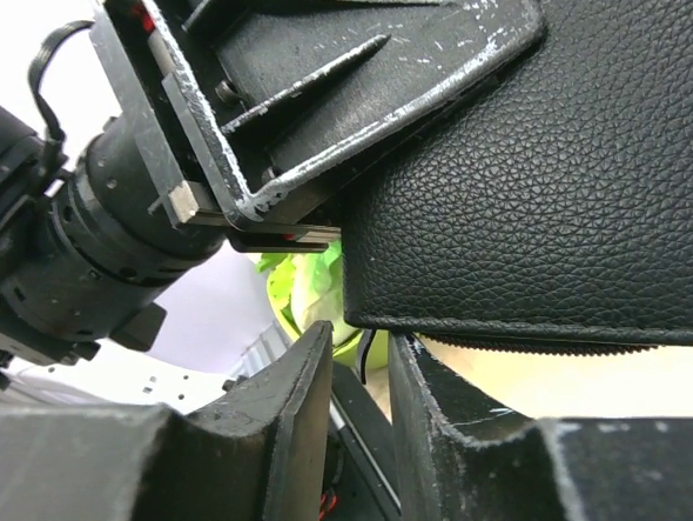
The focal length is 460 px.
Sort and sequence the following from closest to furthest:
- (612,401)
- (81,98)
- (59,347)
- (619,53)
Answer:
(619,53) → (59,347) → (612,401) → (81,98)

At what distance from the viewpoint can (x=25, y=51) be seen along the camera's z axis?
1.592 ft

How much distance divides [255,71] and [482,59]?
0.06 meters

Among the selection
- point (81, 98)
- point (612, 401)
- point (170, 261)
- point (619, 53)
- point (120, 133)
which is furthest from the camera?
point (81, 98)

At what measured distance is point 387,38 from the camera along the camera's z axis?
0.11m

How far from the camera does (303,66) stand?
0.406 feet

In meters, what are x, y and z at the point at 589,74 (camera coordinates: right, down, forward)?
(0.052, -0.040, 0.098)

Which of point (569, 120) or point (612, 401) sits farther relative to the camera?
point (612, 401)

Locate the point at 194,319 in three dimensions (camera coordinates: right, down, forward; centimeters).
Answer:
(-22.4, 8.7, 68.6)

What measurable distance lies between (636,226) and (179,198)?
4.13 inches

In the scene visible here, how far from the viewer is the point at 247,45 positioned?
0.433 ft

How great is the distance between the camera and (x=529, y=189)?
10.3 centimetres

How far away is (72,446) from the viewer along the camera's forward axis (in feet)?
0.11

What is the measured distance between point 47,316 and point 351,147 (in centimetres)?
14.9

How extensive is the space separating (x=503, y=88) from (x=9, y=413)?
107 millimetres

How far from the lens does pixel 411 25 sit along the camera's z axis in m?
0.11

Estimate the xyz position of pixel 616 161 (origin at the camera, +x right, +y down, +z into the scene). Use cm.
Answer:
(5.7, -2.1, 9.5)

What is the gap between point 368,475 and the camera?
442mm

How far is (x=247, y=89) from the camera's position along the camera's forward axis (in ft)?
0.43

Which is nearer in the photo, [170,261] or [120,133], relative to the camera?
[120,133]

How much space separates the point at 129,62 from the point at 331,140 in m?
0.06

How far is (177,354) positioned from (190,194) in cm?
64.2

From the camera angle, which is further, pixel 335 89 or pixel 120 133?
pixel 120 133
